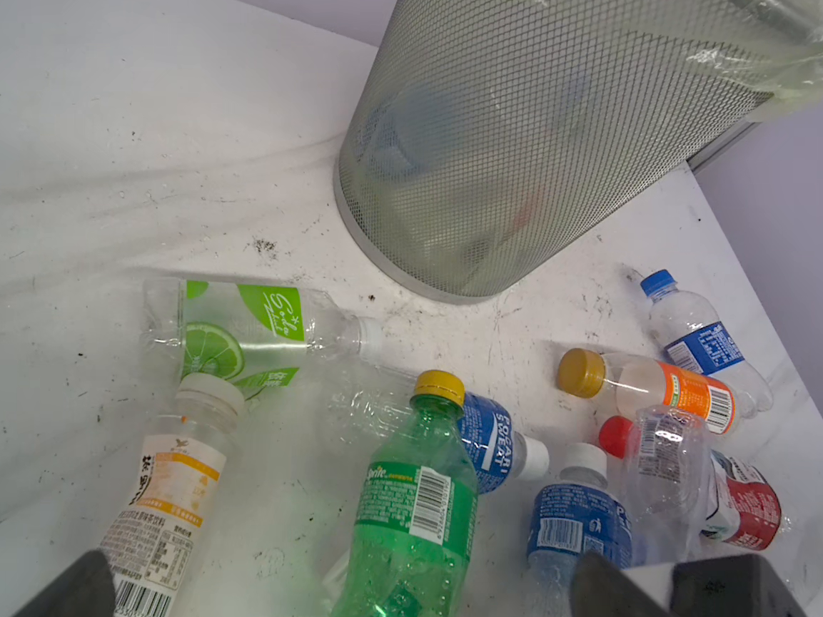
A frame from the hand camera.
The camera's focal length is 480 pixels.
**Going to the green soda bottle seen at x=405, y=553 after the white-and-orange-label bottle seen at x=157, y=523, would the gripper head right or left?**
right

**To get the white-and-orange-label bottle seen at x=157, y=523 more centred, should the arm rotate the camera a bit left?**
yes

